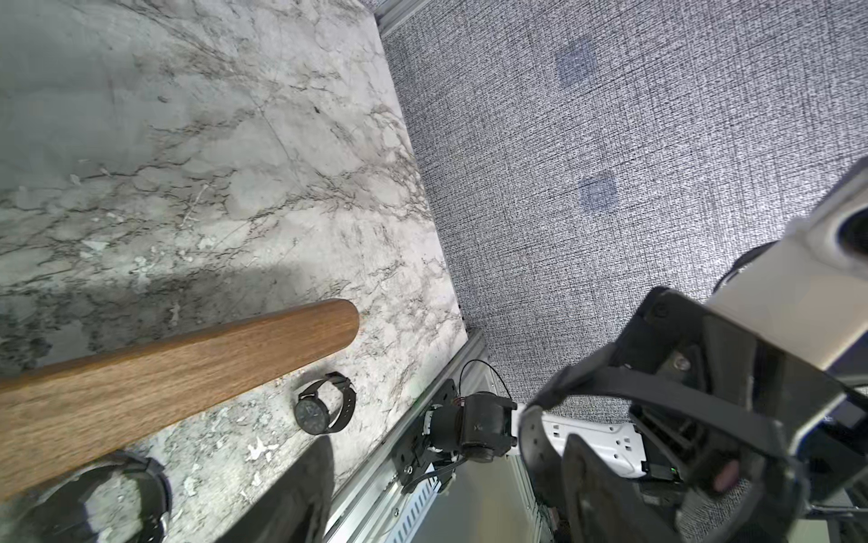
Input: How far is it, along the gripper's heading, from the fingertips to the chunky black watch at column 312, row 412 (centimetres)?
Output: 16.3 centimetres.
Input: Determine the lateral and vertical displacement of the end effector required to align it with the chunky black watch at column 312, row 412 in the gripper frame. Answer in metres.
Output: Left by 0.138 metres and down by 0.176 metres.
